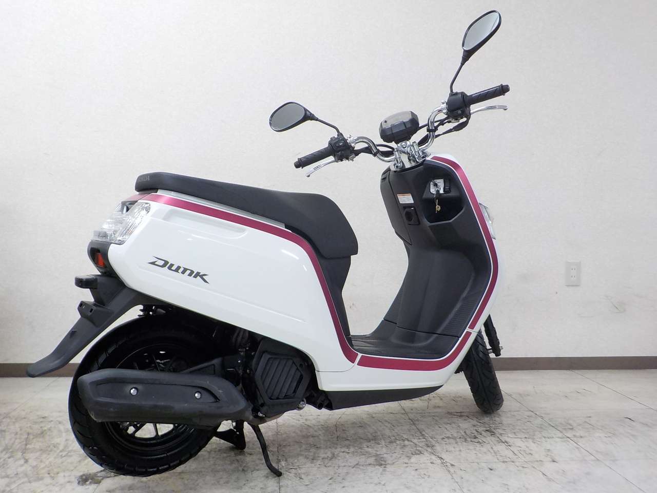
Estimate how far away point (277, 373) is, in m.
1.52
